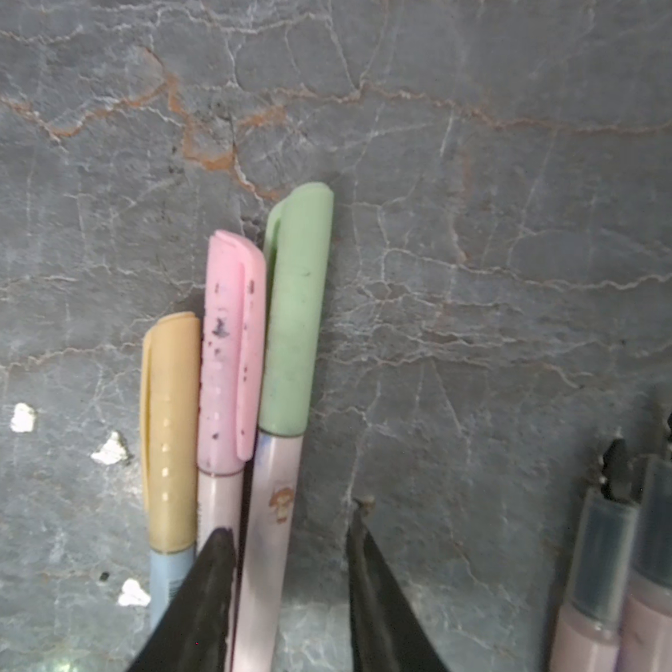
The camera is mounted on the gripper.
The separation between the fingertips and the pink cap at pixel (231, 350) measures 4.7 cm.
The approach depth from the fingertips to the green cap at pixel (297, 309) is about 2.5 cm.
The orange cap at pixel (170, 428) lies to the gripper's left.
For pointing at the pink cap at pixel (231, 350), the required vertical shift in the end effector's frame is up.
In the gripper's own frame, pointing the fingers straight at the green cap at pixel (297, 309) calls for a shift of 0.4 cm right and 4.9 cm up.
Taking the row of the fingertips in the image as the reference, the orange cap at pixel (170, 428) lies above it.
